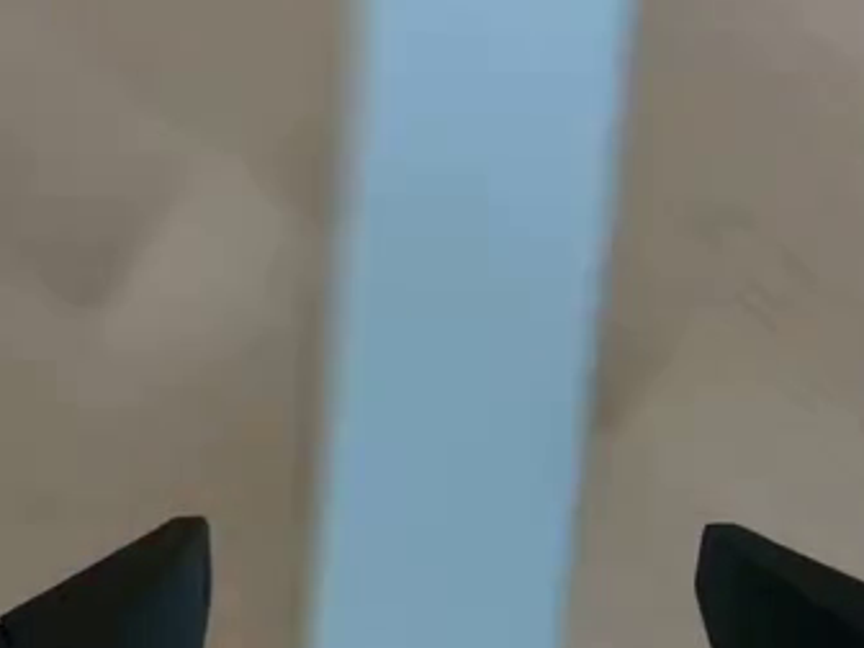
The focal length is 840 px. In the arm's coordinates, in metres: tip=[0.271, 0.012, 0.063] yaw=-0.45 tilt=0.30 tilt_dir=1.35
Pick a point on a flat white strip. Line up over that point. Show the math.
Flat white strip: at (469, 335)
Going straight down, the gripper lands at: (439, 481)
Gap right in the picture ≈ 0.006 m
Gap up in the picture ≈ 0.029 m
Picture right, in the arm's axes = (cos(yaw), sin(yaw)) = (cos(-0.45), sin(-0.45)) = (0.900, -0.435)
Picture up, in the arm's axes = (-sin(yaw), cos(yaw)) = (0.435, 0.900)
Move = gap right · picture right + gap up · picture up = 0.006 · (0.900, -0.435) + 0.029 · (0.435, 0.900) = (0.018, 0.023) m
New position = tip + move = (0.271, 0.012) + (0.018, 0.023) = (0.289, 0.035) m
Length of the move = √(0.018² + 0.023²) = 0.029 m
Lined up already (within 0.02 m)? 0.029 ≥ 0.02, so no
